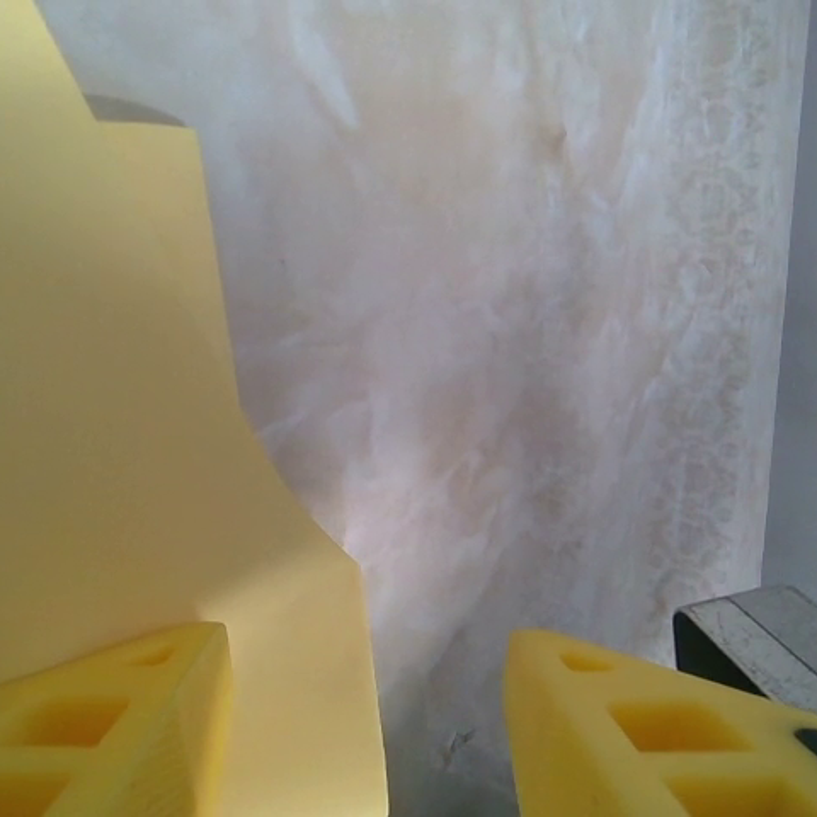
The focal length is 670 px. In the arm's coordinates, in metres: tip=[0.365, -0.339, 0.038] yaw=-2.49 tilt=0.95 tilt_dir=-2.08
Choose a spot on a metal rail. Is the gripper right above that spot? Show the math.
Metal rail: pixel (790, 639)
Where the gripper would land: (261, 617)
Offset right in the picture ~ 0.062 m
Offset up in the picture ~ -0.007 m
Picture right, in the arm's axes = (cos(yaw), sin(yaw)) = (cos(-2.49), sin(-2.49)) = (-0.795, -0.606)
Picture up, in the arm's axes = (-sin(yaw), cos(yaw)) = (0.606, -0.795)
Move = offset right * picture right + offset up * picture up = 0.062 * (-0.795, -0.606) + (-0.007) * (0.606, -0.795) = (-0.054, -0.032) m
Target = tip + move = (0.365, -0.339) + (-0.054, -0.032) = (0.311, -0.371) m
Length of the move = sqrt((-0.054)**2 + (-0.032)**2) = 0.063 m
Lined up (within 0.02 m)? 0.063 >= 0.02, so no
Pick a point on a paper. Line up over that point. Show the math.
Paper: pixel (16, 392)
Where the gripper would land: (261, 617)
Offset right in the picture ~ -0.035 m
Offset up in the picture ~ 0.038 m
Picture right, in the arm's axes = (cos(yaw), sin(yaw)) = (cos(-2.49), sin(-2.49)) = (-0.795, -0.606)
Picture up, in the arm's axes = (-sin(yaw), cos(yaw)) = (0.606, -0.795)
Move = offset right * picture right + offset up * picture up = -0.035 * (-0.795, -0.606) + 0.038 * (0.606, -0.795) = (0.051, -0.009) m
Target = tip + move = (0.365, -0.339) + (0.051, -0.009) = (0.416, -0.348) m
Length of the move = sqrt(0.051**2 + (-0.009)**2) = 0.052 m
Lined up before the move (within 0.02 m)? 0.052 >= 0.02, so no
